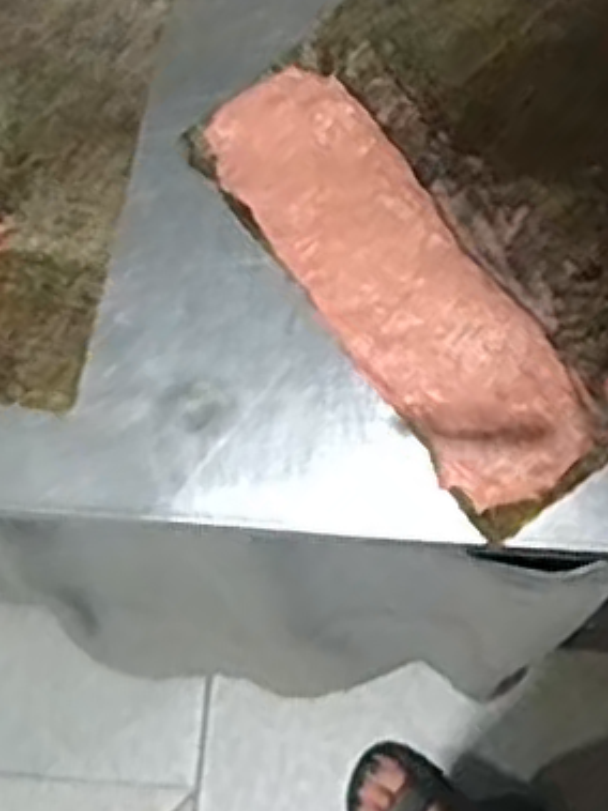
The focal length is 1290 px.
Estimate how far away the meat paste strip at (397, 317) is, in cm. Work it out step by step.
Endpoints: (253, 86), (555, 492)
True size ≈ 18.7 cm
Apparent size = √((555 − 253)² + (492 − 86)²) = 506 px
Distance = focal length × true size / apparent size = 1290 × 18.7 / 506 = 47.7 cm
